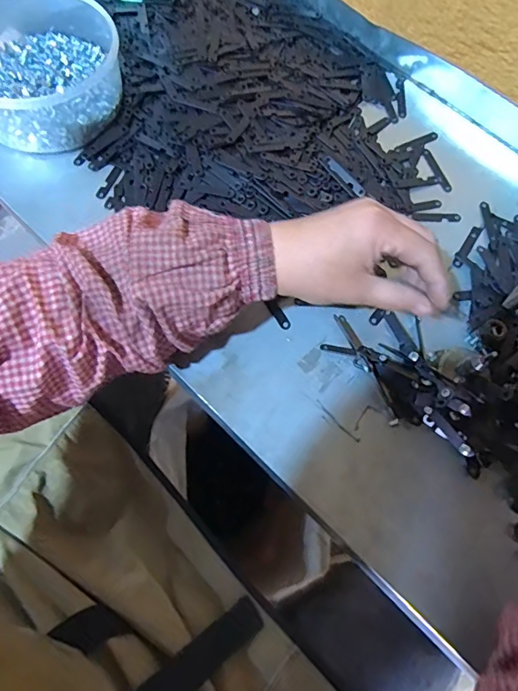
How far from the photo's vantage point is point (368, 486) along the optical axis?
353mm

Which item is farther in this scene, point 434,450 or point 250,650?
point 250,650

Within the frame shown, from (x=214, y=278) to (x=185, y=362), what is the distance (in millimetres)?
95

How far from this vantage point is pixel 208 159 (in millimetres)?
419

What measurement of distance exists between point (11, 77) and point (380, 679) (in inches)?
26.13

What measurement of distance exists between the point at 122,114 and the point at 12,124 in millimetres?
99

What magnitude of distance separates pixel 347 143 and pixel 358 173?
41 millimetres

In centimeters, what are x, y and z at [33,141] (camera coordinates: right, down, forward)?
(-20.6, -18.7, 41.0)

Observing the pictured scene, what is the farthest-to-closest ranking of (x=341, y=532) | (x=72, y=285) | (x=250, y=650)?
(x=250, y=650)
(x=341, y=532)
(x=72, y=285)

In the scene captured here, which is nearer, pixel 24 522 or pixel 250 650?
pixel 24 522

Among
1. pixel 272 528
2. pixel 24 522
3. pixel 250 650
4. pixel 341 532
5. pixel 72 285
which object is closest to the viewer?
pixel 72 285

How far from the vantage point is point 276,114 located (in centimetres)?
43.5

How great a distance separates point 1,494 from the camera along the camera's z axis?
0.483 m

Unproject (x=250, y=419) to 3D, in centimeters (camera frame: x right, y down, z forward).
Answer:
(-0.6, 5.4, 36.4)

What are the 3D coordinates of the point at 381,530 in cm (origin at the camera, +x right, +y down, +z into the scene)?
(8.4, 12.5, 34.4)

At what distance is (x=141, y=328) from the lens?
30.1cm

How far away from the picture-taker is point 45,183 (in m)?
0.430

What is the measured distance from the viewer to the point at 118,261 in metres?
0.300

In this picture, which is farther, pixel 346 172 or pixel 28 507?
pixel 28 507

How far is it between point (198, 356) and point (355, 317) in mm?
135

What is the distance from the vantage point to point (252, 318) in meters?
0.388

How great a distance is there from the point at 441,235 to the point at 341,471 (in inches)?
9.24

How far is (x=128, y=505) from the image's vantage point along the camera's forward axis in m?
0.535
